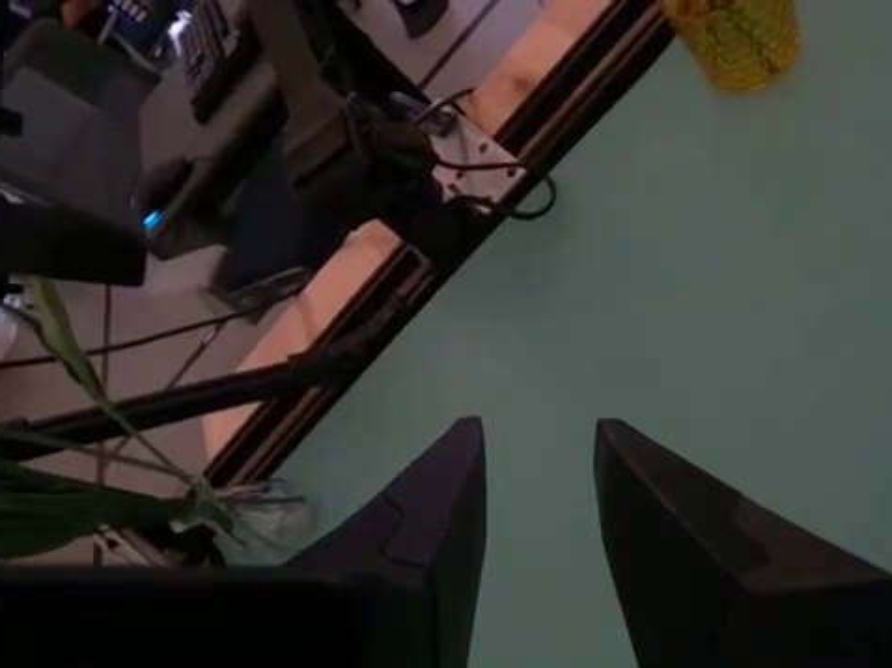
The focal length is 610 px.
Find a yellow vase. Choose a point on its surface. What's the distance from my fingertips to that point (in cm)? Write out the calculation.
Where the fingertips would meet: pixel (545, 441), depth ≈ 10.9 cm
Yellow vase: pixel (739, 34), depth ≈ 37.6 cm
Forward = object depth - fingertip depth = 37.6 - 10.9 = 26.7 cm
Right of the fingertips ≈ 14.7 cm
Down from the fingertips ≈ -20.8 cm
Total distance = sqrt(forward^2 + right^2 + down^2) = sqrt(26.7^2 + 14.7^2 + (-20.8)^2) = 36.9 cm
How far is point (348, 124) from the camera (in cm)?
39.6
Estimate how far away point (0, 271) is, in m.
0.220
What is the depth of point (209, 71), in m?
0.925
